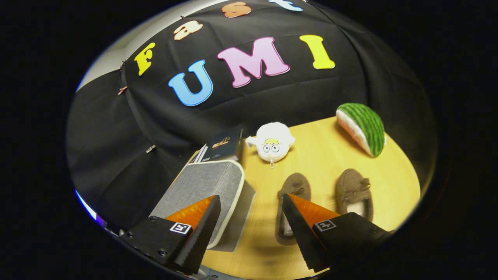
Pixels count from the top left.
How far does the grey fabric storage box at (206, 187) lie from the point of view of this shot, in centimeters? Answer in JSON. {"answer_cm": 26.0}
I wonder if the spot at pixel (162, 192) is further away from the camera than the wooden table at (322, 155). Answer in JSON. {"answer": true}
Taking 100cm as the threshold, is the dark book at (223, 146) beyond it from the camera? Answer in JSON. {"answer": false}
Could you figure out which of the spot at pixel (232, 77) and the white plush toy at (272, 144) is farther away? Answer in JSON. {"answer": "spot at pixel (232, 77)"}
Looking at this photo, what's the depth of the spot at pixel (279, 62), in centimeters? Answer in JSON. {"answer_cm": 56.7}
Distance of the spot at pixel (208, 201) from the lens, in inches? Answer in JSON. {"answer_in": 5.0}
